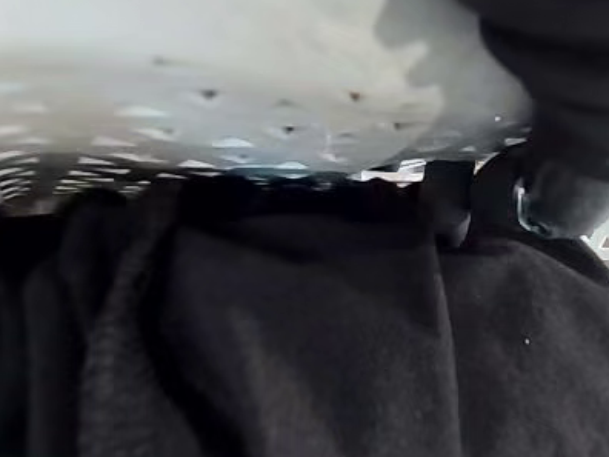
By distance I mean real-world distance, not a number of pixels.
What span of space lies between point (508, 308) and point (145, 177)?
106mm

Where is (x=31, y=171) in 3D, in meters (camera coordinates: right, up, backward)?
(-0.064, 0.014, -0.120)

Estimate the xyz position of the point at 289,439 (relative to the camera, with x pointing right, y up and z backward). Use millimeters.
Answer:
(-2, -39, -88)

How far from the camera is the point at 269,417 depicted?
8.9 centimetres

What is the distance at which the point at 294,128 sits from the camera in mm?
94

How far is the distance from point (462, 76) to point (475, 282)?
6.3cm

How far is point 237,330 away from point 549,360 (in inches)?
3.00

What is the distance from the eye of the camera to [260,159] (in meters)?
0.116

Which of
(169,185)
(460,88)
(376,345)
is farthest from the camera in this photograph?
(169,185)

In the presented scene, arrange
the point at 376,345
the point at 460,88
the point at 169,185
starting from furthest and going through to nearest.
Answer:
the point at 169,185 > the point at 376,345 > the point at 460,88

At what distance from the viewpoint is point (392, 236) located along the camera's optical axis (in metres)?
0.120

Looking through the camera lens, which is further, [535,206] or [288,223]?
[288,223]

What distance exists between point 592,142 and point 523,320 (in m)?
0.059

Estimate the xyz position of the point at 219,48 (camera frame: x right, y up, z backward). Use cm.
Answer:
(-1.1, 2.4, -6.4)

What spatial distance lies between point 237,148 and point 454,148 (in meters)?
0.050

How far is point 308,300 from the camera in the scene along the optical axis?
0.103 meters

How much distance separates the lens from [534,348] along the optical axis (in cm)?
11.1

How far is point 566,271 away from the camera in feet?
0.405

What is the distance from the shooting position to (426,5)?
0.198 ft

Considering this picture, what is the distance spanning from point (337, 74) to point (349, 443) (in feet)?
0.220

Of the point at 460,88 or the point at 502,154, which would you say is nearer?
the point at 460,88

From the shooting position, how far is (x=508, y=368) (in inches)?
4.20

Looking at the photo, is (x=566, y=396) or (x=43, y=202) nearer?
(x=566, y=396)
